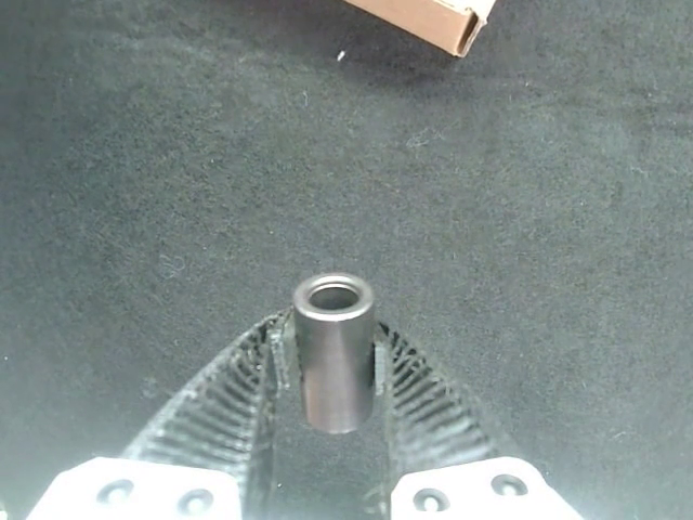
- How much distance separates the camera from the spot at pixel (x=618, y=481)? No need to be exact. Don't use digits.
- twenty centimetres
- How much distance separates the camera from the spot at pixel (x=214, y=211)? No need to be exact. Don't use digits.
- twenty-one centimetres
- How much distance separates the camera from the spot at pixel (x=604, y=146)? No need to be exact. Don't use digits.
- nineteen centimetres
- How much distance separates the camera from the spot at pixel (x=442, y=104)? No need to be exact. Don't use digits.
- twenty centimetres
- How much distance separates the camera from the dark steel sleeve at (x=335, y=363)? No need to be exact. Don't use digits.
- twelve centimetres
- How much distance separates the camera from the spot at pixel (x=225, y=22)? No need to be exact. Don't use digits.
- twenty-one centimetres
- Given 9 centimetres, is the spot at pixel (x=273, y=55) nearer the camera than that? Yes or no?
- no
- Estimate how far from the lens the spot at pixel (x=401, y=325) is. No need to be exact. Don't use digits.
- twenty centimetres
